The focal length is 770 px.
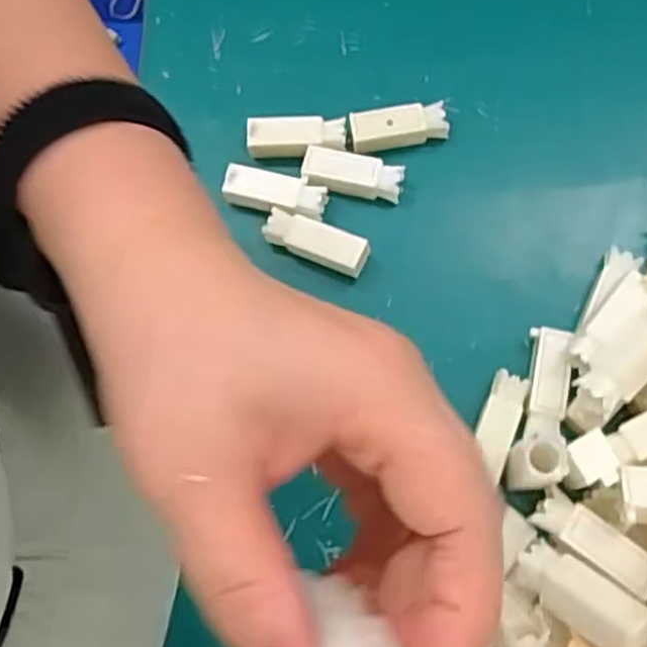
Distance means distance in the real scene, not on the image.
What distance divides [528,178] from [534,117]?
4.5 centimetres

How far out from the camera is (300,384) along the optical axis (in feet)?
0.566

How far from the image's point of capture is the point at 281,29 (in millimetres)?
512

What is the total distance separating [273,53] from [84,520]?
33.6 centimetres

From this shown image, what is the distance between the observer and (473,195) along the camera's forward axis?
1.559 ft

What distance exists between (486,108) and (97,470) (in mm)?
330

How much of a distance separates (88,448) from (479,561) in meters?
0.169

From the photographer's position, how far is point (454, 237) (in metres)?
0.470

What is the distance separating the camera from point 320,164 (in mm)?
467

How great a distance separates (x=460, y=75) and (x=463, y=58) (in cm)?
1.5

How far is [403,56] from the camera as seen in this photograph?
19.52 inches

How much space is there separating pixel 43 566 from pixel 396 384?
167 millimetres

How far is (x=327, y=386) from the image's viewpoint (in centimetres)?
17.2

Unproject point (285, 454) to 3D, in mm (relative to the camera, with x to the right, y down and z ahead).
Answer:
(-8, 27, 180)

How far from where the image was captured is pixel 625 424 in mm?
401

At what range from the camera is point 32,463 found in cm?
28.7

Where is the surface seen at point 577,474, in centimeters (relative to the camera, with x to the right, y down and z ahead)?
(12.2, 6.8, 37.4)

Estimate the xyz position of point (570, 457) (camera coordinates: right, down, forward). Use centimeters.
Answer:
(11.9, 6.0, 37.5)
